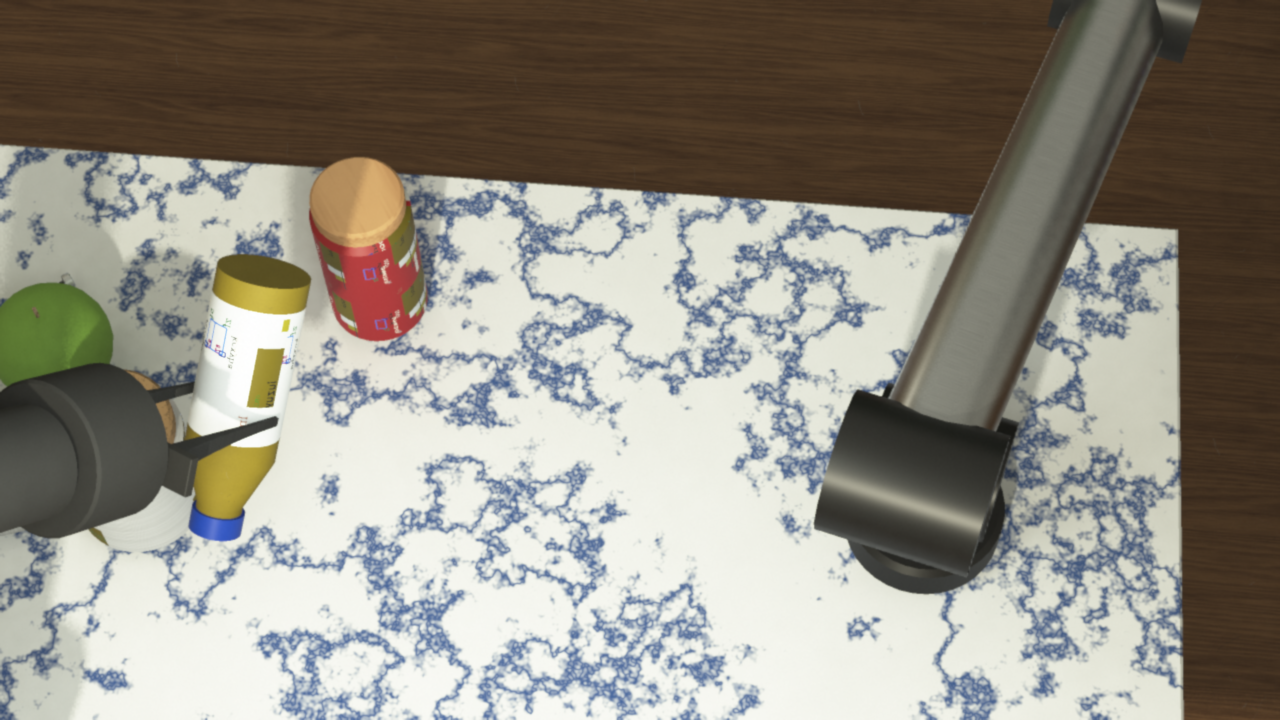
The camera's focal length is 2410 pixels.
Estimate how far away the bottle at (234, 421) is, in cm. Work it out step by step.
True span ≈ 16.2 cm
Opposite edges: (212, 539), (266, 257)
Apparent span = √((266 − 212)² + (539 − 257)²) = 287 px
Distance = focal length × true span / apparent span = 2410 × 16.2 / 287 = 136.0 cm
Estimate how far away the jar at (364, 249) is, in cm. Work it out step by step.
True span ≈ 6.3 cm
Opposite edges: (319, 258), (417, 239)
Apparent span = √((417 − 319)² + (258 − 239)²) = 100 px
Distance = focal length × true span / apparent span = 2410 × 6.3 / 100 = 151.8 cm
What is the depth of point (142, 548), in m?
1.532
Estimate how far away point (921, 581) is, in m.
1.500
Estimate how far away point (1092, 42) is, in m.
1.371
